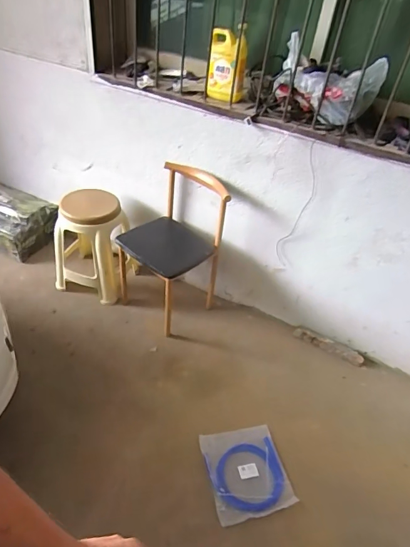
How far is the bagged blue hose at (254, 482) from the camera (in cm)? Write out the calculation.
Edges: (234, 430), (260, 517)
Actual span ≈ 34.3 cm
Span in pixels = √((260 - 234)² + (517 - 430)²) = 91 px
Focal length ≈ 390 px
Depth = focal length × actual span / span in pixels = 390 × 34.3 / 91 = 147.0 cm
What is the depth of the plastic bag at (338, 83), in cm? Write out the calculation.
Edges: (283, 64), (379, 92)
Actual span ≈ 34.5 cm
Span in pixels = √((379 - 283)² + (92 - 64)²) = 100 px
Depth = focal length × actual span / span in pixels = 390 × 34.5 / 100 = 134.6 cm
